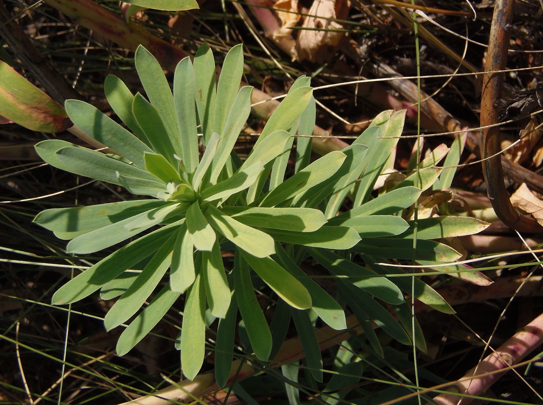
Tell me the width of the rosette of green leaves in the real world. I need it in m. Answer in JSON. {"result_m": 0.122}
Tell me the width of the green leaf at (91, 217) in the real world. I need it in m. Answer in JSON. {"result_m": 0.009}
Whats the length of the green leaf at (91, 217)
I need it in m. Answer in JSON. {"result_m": 0.047}
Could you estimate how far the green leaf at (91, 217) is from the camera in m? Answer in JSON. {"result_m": 0.234}
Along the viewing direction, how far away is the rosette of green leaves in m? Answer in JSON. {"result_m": 0.231}
